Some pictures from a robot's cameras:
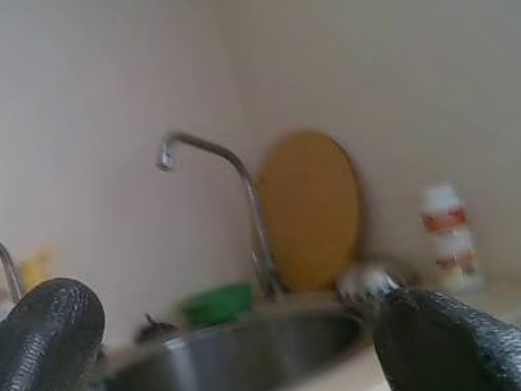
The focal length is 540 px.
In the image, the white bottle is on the right.
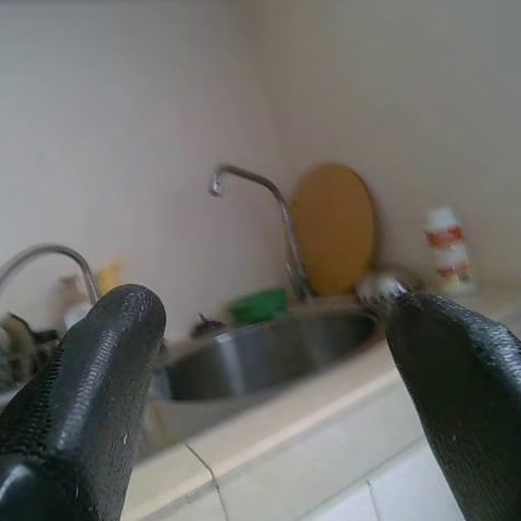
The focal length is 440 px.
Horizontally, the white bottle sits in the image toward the right.
